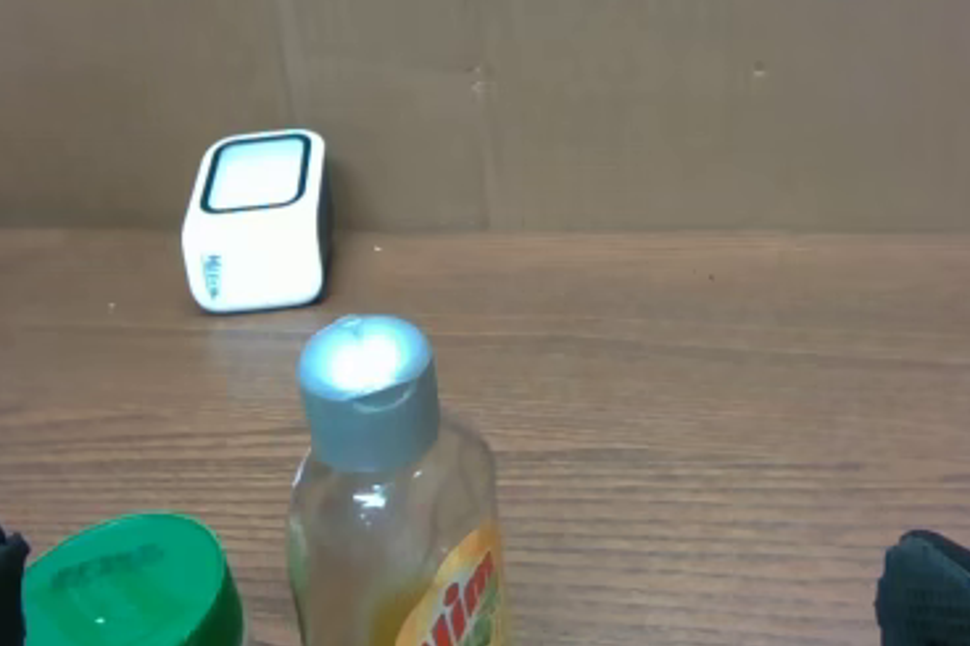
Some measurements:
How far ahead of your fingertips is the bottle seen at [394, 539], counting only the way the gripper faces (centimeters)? About 7.6 cm.
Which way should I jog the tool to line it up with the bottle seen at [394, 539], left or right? Left!
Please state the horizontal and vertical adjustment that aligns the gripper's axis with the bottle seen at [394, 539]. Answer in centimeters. Left 1.8 cm; down 6.6 cm.
